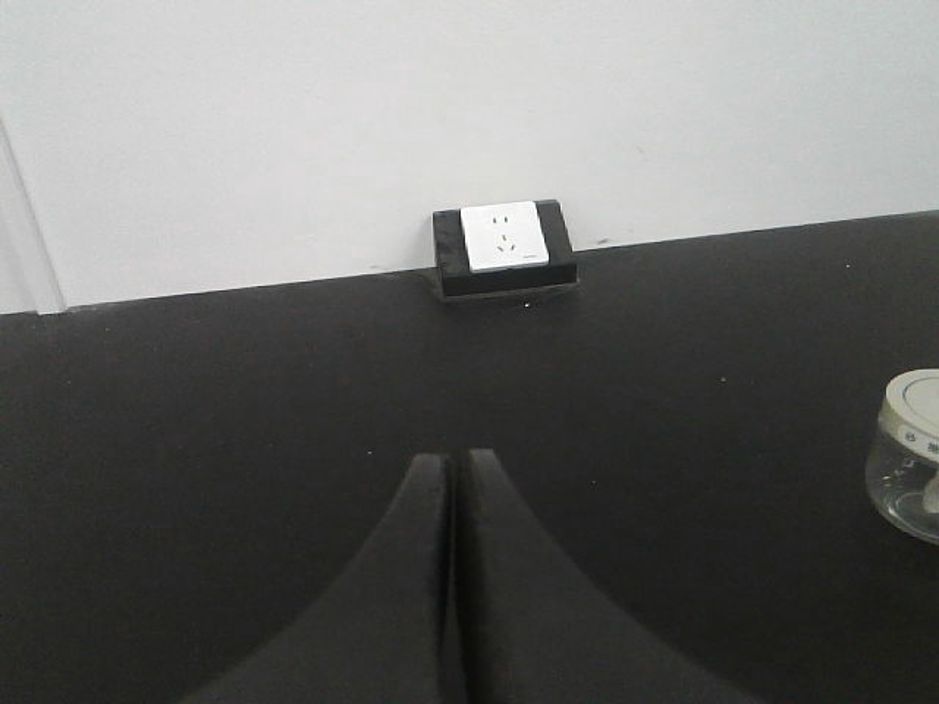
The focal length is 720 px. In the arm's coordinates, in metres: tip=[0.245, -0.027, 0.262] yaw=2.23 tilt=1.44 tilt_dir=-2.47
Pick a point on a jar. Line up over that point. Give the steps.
Jar: pixel (904, 451)
Spot straight below the gripper: below the image
Offset right in the image ≈ 0.241 m
Offset up in the image ≈ 0.222 m
Image right, in the arm's axes = (cos(yaw), sin(yaw)) = (cos(2.23), sin(2.23)) = (-0.612, 0.790)
Image up, in the arm's axes = (-sin(yaw), cos(yaw)) = (-0.790, -0.612)
Move = offset right × image right + offset up × image up = 0.241 × (-0.612, 0.790) + 0.222 × (-0.790, -0.612) = (-0.323, 0.055) m
Goal = tip + move = (0.245, -0.027) + (-0.323, 0.055) = (-0.078, 0.028) m
Length of the move = √((-0.323)² + 0.055²) = 0.328 m
Lined up to begin with (within 0.02 m)? 0.328 ≥ 0.02, so no
